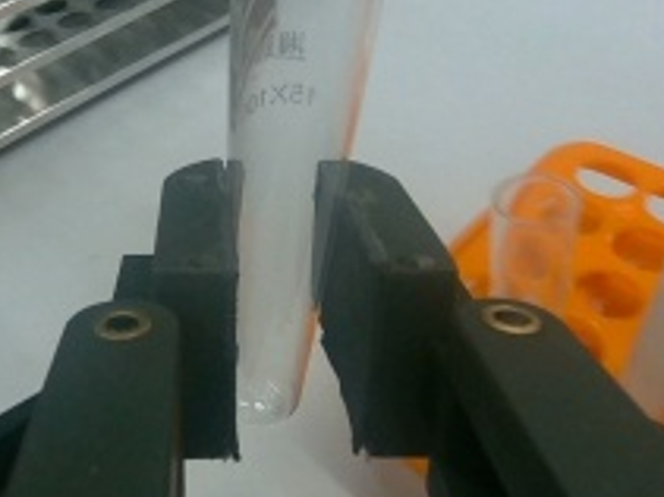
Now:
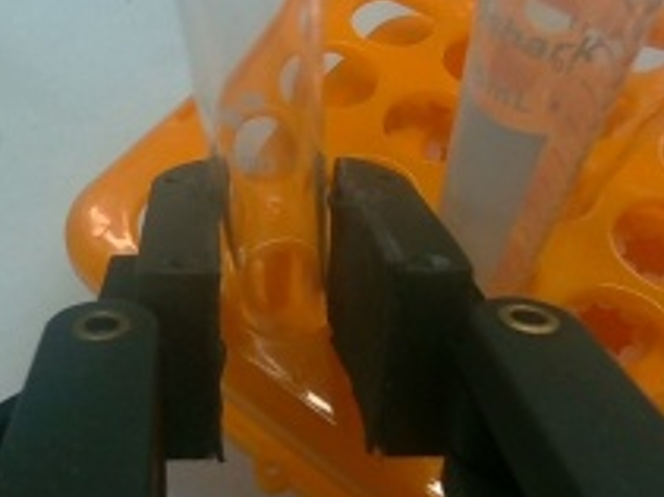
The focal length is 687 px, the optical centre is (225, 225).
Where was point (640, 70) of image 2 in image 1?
out of view
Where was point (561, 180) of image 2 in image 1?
out of view
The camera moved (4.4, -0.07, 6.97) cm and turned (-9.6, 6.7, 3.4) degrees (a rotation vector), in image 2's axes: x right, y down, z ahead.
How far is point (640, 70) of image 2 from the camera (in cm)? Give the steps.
Match in image 1: out of view, so can't triangulate
Depth by eye ~ 13.5 cm
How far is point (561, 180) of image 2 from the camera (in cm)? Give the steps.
Match in image 1: out of view, so can't triangulate
Depth by eye ~ 8.1 cm
